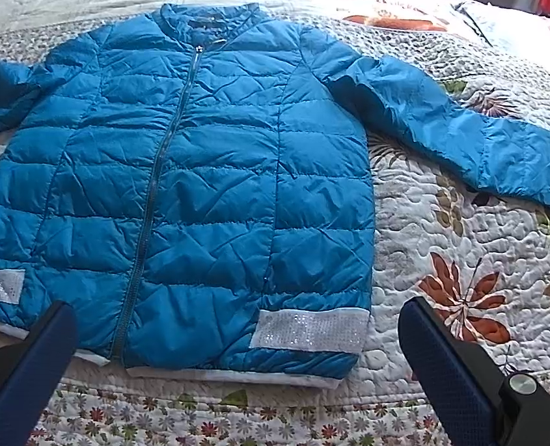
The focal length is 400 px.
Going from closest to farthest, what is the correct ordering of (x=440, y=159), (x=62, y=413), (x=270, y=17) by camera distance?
(x=62, y=413), (x=440, y=159), (x=270, y=17)

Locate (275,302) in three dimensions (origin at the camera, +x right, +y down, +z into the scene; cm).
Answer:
(0.1, 7.2, 35.7)

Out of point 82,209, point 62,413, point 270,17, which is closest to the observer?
point 62,413

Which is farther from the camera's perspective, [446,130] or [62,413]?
[446,130]

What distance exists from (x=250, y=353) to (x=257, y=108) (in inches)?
11.93

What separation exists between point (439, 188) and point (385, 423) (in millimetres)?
281

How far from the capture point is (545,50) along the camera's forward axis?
1211 millimetres

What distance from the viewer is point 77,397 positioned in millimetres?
305

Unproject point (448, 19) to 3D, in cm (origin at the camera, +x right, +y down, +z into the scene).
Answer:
(70.2, -77.4, 131.1)

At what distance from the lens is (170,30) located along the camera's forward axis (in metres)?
0.58

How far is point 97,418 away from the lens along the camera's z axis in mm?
296

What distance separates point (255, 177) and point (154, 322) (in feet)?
0.58

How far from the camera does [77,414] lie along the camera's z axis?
297 millimetres

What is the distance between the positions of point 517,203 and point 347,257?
27.7cm

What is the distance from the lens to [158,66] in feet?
1.77

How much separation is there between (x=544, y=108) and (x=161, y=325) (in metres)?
0.67

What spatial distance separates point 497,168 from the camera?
48.4 cm

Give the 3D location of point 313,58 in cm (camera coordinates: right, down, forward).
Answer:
(6.0, -24.0, 55.2)

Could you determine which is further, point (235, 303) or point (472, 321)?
point (472, 321)

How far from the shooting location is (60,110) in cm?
47.2

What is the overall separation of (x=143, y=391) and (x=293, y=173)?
0.867 ft

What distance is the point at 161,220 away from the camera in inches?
15.38

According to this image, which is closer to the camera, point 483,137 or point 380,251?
point 380,251
